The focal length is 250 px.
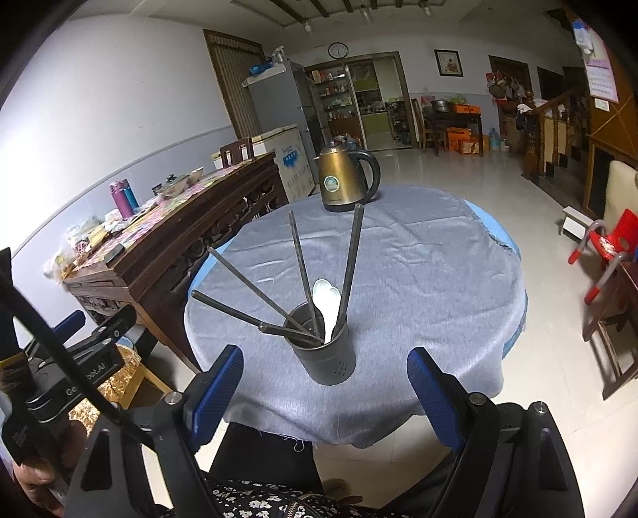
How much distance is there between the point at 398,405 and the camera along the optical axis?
0.923 ft

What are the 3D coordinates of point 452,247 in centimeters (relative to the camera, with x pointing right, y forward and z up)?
(29.2, 49.7, 7.7)

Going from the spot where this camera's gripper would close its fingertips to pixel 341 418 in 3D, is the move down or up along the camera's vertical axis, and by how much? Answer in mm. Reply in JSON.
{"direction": "down", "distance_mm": 147}

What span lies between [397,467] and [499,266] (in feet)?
2.235

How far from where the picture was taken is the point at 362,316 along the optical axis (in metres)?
0.414

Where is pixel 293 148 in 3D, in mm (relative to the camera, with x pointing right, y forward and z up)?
(-318, 2345, 1431)

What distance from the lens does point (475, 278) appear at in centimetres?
40.8

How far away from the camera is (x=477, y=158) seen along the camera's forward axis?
9.618ft

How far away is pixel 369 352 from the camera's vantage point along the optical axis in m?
0.356

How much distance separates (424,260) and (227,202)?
27.95 inches

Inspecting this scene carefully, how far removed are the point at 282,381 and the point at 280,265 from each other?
1.061 ft

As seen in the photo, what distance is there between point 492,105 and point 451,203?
184.97 inches

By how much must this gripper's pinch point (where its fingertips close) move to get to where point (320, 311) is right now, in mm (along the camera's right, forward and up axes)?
(-5, 185, -3)

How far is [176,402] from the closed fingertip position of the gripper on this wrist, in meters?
0.081

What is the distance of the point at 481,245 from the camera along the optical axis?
0.475 metres

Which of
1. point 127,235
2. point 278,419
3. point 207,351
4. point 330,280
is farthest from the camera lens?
point 127,235

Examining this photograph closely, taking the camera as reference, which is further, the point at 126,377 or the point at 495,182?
the point at 495,182

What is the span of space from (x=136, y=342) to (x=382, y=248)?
5.335ft

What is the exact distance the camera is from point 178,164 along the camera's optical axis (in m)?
1.601

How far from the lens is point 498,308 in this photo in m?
0.340

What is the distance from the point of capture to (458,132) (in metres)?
3.140

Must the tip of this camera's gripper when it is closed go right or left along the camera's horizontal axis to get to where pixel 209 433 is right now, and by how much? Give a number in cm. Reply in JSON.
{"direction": "left", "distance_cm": 4.7}

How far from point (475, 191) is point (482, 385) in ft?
7.894

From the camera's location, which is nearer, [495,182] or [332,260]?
[332,260]

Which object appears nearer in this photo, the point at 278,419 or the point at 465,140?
the point at 278,419

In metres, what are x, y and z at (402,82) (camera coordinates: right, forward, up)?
(1.467, 3.246, 3.678)

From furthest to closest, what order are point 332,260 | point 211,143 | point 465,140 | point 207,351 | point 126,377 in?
point 465,140 > point 211,143 > point 126,377 > point 332,260 > point 207,351
